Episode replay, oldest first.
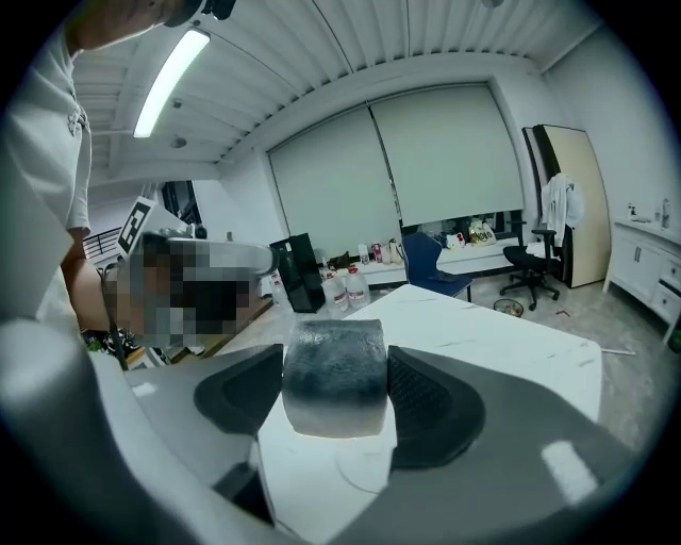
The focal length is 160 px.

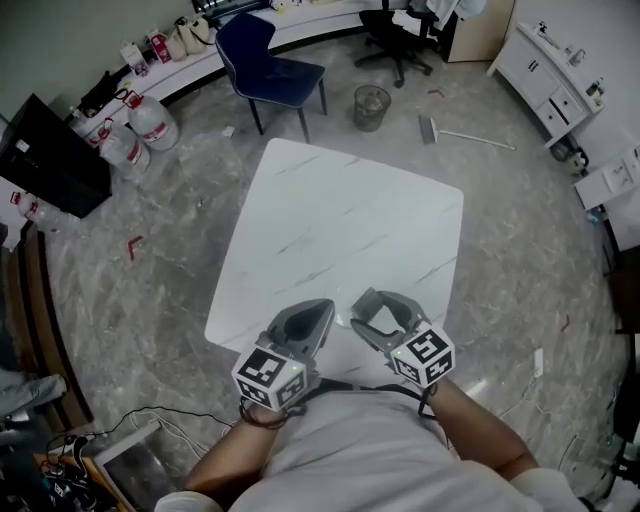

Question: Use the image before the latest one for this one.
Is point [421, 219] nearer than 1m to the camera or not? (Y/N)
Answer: N.

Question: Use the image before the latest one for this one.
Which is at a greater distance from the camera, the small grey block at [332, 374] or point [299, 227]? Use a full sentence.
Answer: Of the two, the small grey block at [332, 374] and point [299, 227], the farther is point [299, 227].

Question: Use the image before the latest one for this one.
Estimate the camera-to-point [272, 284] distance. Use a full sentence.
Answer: From where the picture was taken, point [272, 284] is about 2.38m away.

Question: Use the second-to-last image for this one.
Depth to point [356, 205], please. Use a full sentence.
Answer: The distance from the camera to point [356, 205] is 2.25m.

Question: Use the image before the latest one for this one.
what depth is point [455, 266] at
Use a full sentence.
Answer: Measured from the camera, point [455, 266] is 1.88m away.

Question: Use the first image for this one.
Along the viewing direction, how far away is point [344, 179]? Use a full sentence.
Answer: Relative to the camera, point [344, 179] sits at a depth of 2.17m.

